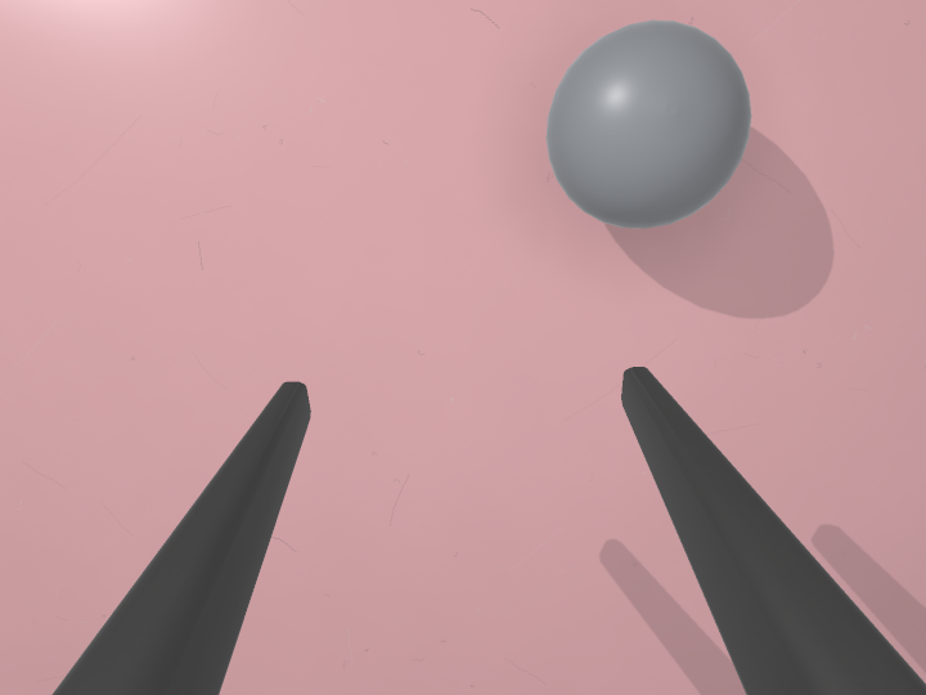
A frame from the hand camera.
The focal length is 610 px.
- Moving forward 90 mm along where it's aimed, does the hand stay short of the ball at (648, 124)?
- no
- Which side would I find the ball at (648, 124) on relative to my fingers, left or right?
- right
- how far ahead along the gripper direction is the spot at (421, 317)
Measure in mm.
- 100 mm
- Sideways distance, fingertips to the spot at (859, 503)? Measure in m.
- 0.17 m to the right
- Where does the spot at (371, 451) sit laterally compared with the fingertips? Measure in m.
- 0.04 m to the left
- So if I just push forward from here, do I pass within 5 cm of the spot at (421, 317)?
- yes
